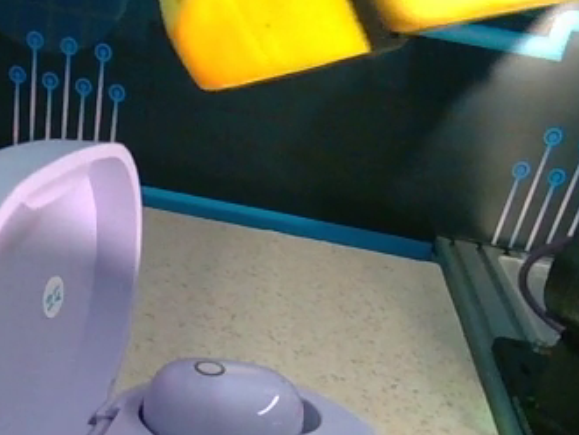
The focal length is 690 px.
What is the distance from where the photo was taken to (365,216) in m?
0.768

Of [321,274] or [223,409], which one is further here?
[321,274]

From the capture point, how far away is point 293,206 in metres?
0.767

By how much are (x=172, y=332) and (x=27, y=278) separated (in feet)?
1.392

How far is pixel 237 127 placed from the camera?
0.737 m

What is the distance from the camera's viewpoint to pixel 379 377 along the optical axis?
49.0 cm

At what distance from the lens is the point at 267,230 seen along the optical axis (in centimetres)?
69.4

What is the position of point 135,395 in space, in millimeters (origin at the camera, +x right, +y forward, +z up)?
(-21, 89, -24)

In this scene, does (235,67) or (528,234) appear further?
(528,234)

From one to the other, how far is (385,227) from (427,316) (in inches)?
7.68

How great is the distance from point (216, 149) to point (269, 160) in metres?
0.058

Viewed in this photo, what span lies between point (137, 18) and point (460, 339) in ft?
1.440

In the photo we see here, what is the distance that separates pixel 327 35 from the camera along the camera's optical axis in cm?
17.3

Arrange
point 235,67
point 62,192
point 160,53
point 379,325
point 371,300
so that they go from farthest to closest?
point 160,53 → point 371,300 → point 379,325 → point 235,67 → point 62,192

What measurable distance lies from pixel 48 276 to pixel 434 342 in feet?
1.645

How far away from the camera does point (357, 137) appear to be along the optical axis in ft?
2.418

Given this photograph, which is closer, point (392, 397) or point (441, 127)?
point (392, 397)

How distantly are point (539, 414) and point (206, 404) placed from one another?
1.429 feet

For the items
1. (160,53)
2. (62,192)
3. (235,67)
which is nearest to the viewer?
(62,192)

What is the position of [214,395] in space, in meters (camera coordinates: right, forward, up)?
(-0.009, 0.085, -0.023)

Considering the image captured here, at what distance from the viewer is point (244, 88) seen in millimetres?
722

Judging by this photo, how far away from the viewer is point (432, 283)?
65.7 centimetres

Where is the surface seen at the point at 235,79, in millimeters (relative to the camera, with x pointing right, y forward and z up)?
(-12, 155, 30)
